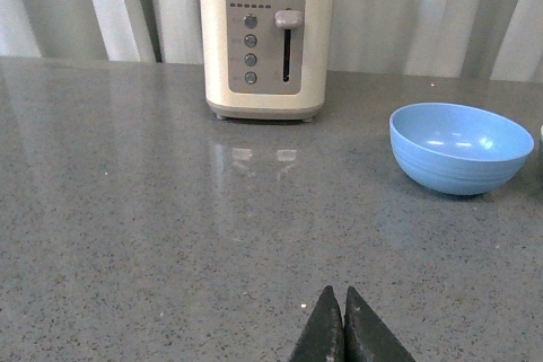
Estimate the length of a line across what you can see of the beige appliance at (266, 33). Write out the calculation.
Actual size ≈ 14.4 cm
Edge pixels: (202, 31), (329, 35)
Size in pixels = √((329 − 202)² + (35 − 31)²) = 127 px
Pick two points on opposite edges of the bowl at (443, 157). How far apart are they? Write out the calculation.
Actual size ≈ 12.7 cm
Edge pixels: (392, 148), (532, 148)
Size in pixels = 532 − 392 = 140 px
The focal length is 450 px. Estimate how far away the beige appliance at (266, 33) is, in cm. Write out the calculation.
Depth = focal length × actual size / size in pixels = 450 × 14.4 / 127 = 51.0 cm
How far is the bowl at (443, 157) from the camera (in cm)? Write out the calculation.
Depth = focal length × actual size / size in pixels = 450 × 12.7 / 140 = 40.8 cm
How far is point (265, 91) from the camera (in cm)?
52.9
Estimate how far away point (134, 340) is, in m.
0.275
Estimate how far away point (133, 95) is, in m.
0.643
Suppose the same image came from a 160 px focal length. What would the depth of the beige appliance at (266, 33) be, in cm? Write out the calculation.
Depth = focal length × actual size / size in pixels = 160 × 14.4 / 127 = 18.1 cm
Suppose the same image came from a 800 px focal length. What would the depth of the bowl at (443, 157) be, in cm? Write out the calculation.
Depth = focal length × actual size / size in pixels = 800 × 12.7 / 140 = 72.6 cm
